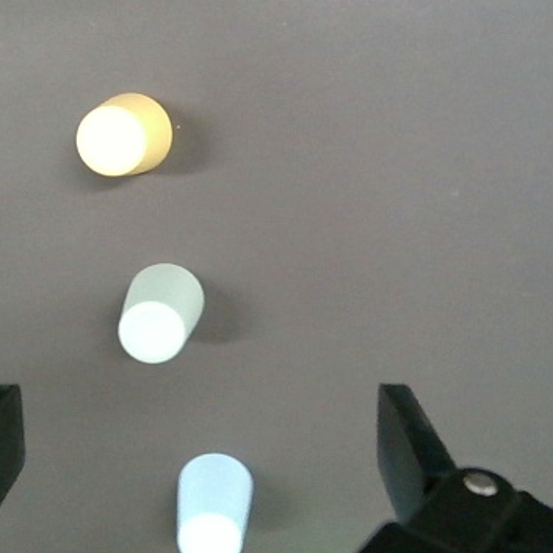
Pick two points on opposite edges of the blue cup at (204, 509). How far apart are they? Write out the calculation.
True size ≈ 7.0 cm
Endpoints: (177, 508), (249, 512)
Size in the image = √((249 − 177)² + (512 − 508)²) = 72 px
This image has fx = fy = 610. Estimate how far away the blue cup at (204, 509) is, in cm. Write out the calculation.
Distance from the camera = focal length × true size ÷ size in the image = 610 × 7.0 ÷ 72 = 59.3 cm
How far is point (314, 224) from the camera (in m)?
0.59
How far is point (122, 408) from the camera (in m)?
0.62
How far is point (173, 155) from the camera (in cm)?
57.7
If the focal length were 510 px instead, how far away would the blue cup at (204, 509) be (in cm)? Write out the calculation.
Distance from the camera = focal length × true size ÷ size in the image = 510 × 7.0 ÷ 72 = 49.6 cm
